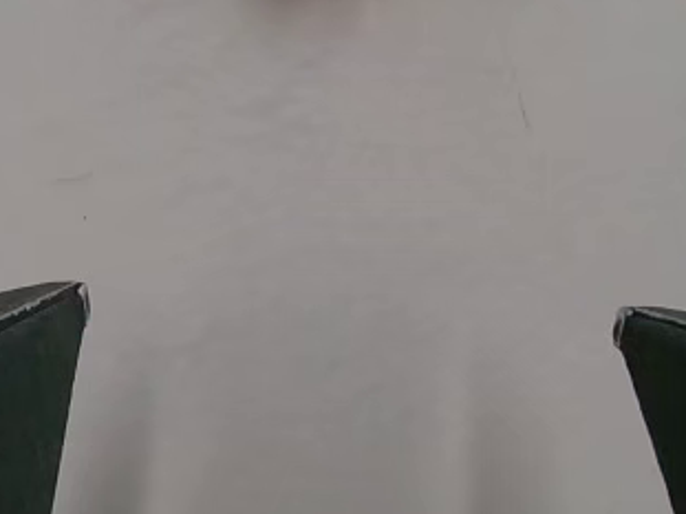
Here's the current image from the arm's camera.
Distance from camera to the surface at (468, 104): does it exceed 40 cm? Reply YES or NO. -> NO
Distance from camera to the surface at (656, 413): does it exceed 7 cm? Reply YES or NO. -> YES
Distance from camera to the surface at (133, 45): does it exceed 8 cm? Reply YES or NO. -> YES
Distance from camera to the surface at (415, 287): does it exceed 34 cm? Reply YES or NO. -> NO
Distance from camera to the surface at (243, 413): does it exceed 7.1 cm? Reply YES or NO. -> YES
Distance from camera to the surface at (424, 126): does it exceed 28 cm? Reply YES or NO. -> NO
